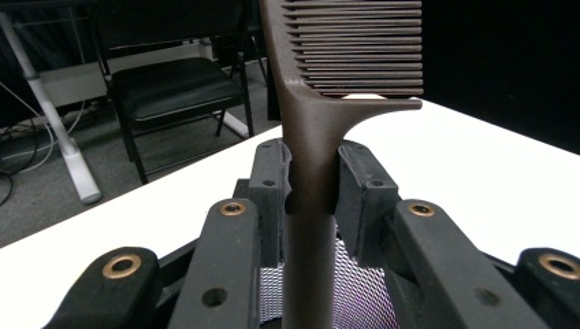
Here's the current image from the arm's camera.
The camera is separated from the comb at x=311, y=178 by 101 mm.
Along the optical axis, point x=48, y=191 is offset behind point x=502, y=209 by 922 mm.
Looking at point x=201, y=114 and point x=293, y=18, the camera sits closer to point x=293, y=18.
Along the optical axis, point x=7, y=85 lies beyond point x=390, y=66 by 1205 mm.
